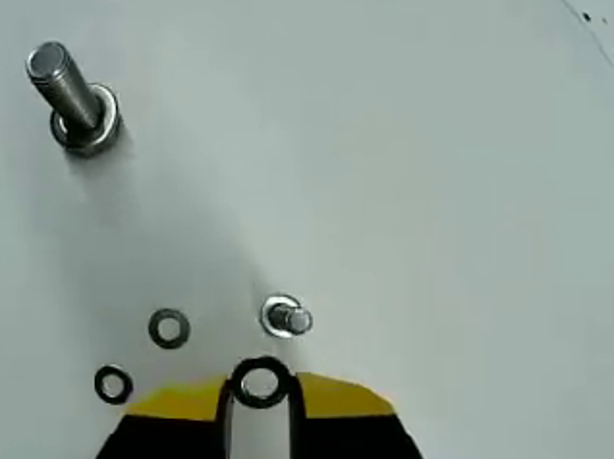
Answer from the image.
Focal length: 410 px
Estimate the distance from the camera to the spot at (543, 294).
roughly 21.8 centimetres
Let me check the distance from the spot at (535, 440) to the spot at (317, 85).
roughly 25.5 centimetres
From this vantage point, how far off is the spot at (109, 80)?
roughly 19.4 centimetres
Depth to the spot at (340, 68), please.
roughly 21.9 centimetres
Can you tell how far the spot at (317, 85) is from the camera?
roughly 21.4 centimetres
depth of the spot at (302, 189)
roughly 20.1 centimetres
